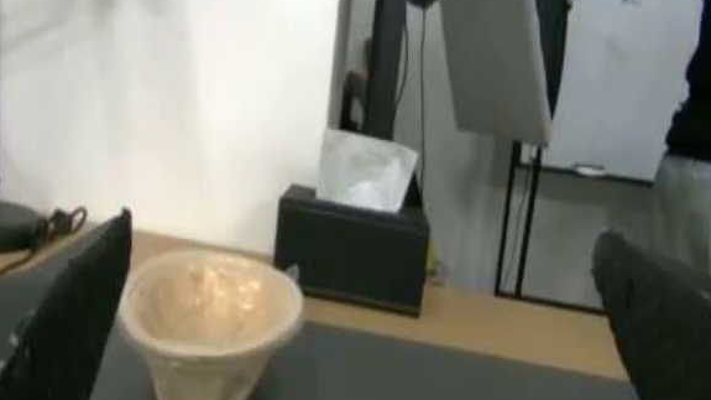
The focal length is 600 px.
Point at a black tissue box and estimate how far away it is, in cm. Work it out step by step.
Position in the image: (359, 256)
Endpoints: (276, 236), (426, 264)
Size in pixels = √((426 − 276)² + (264 − 236)²) = 153 px
Actual size ≈ 19.5 cm
Distance from the camera = focal length × actual size ÷ size in pixels = 600 × 19.5 ÷ 153 = 76.5 cm
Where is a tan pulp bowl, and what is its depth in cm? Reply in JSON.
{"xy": [205, 315], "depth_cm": 56.8}
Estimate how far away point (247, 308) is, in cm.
57.2
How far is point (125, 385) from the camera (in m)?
0.51
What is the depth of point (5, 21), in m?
0.93
